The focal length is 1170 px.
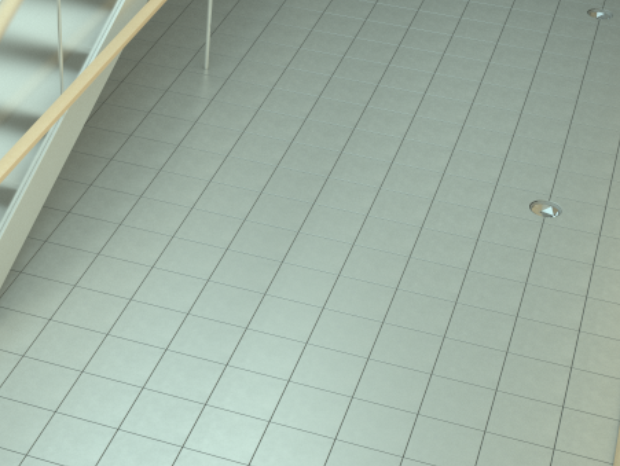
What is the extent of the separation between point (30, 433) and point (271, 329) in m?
1.44

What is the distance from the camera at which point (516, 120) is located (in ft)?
27.1

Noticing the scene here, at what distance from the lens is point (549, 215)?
24.0 ft

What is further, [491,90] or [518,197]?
[491,90]

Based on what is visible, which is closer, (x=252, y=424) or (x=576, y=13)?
(x=252, y=424)

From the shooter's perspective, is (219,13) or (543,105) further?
(219,13)

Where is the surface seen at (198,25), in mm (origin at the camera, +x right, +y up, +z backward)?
(-836, 1472, -9078)

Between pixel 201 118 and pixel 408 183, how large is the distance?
4.74 ft

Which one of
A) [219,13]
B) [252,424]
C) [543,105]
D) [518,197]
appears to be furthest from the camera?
[219,13]

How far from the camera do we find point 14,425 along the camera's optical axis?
209 inches

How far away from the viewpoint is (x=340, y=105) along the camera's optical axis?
8232mm

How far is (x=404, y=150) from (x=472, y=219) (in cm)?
82

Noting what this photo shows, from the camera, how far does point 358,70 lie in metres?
8.68

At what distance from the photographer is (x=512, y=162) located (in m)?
7.79

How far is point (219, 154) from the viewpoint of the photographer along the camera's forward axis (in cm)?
756

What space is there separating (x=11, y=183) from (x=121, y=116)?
1.98 metres

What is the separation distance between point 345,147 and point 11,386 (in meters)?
3.03

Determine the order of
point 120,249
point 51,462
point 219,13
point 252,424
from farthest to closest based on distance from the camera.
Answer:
point 219,13 > point 120,249 > point 252,424 > point 51,462

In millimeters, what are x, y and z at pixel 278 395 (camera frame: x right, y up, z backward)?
(-145, -776, -5696)

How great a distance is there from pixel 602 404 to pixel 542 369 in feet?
1.16

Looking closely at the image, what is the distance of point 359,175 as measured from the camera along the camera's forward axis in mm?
7503

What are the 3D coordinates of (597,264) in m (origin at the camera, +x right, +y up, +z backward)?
(1.59, -0.21, -6.92)

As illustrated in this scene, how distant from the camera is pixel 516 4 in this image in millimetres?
9809
